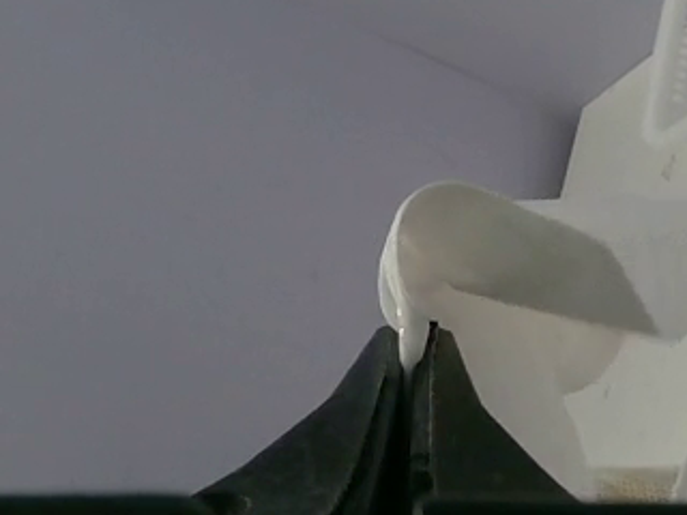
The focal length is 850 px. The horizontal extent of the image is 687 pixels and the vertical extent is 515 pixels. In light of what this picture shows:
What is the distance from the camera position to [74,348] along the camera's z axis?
891 millimetres

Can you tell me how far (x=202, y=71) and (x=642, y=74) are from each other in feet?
1.622

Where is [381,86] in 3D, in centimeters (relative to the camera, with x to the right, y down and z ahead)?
(4.7, -20.9, 103.4)

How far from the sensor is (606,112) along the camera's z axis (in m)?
0.943

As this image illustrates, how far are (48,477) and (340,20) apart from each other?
603 millimetres

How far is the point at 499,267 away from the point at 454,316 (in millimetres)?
15

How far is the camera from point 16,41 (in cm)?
95.0

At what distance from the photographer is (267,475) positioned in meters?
0.084

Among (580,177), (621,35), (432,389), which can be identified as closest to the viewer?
(432,389)

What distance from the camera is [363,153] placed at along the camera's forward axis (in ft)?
3.310

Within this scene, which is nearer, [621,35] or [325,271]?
[621,35]

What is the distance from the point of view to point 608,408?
0.702m

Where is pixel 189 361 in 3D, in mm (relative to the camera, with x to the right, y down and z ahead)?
(-158, 108, 912)

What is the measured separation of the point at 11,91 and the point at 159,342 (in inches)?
12.24

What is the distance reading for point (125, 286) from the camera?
0.915 meters

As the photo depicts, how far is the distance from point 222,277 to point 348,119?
0.800 ft

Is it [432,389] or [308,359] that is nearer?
[432,389]

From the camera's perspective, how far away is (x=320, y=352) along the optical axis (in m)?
0.942

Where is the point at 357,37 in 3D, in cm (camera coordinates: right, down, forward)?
(1.9, -27.1, 104.2)

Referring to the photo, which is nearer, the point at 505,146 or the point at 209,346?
the point at 209,346

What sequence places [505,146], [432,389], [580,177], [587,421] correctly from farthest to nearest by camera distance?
1. [505,146]
2. [580,177]
3. [587,421]
4. [432,389]

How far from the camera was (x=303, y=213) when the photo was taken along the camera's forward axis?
976 mm

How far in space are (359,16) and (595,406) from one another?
549 mm
